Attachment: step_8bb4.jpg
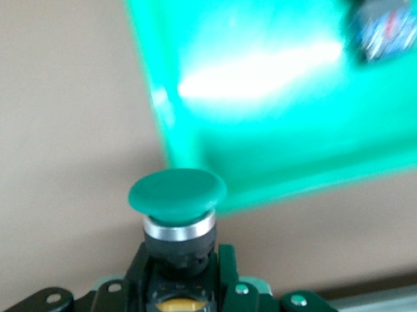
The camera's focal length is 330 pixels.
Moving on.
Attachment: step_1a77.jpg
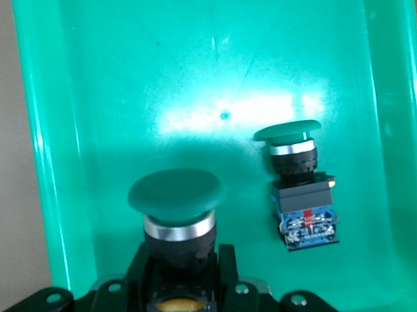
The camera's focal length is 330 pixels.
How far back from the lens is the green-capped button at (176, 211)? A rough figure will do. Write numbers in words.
One hundred twenty-six millimetres.
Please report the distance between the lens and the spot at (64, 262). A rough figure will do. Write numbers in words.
Two hundred eighteen millimetres.
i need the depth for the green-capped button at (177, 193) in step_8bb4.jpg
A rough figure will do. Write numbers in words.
One hundred thirty-seven millimetres.
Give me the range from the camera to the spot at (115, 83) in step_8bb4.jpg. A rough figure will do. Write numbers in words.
Two hundred sixty millimetres.
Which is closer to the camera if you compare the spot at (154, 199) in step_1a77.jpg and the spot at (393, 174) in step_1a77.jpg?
The spot at (154, 199) in step_1a77.jpg.
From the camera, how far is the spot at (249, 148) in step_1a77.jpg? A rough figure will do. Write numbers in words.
Two hundred thirty-five millimetres.
